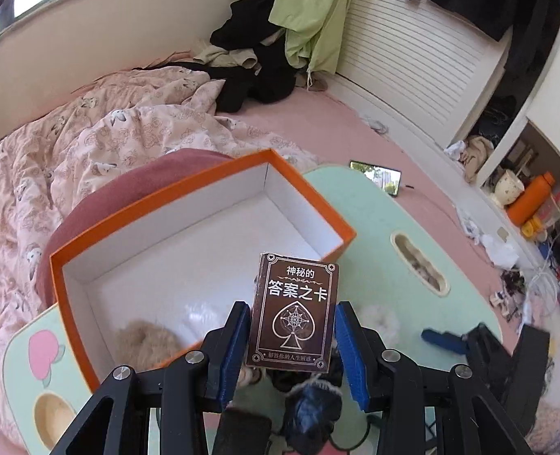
At what distance from the camera does the brown card box at (293, 312) appear?
10.7 centimeters.
How far does the camera sit from the spot at pixel (192, 100)?
62.3 centimeters.
Depth of the orange box at (193, 199) from the viewer?
23.3 centimeters.
Estimate the distance between the camera and the spot at pixel (265, 294).
10.9 centimeters.
Along the camera's viewing axis, how much farther is the spot at pixel (367, 305) than the spot at pixel (133, 360)?
7.4 centimeters.
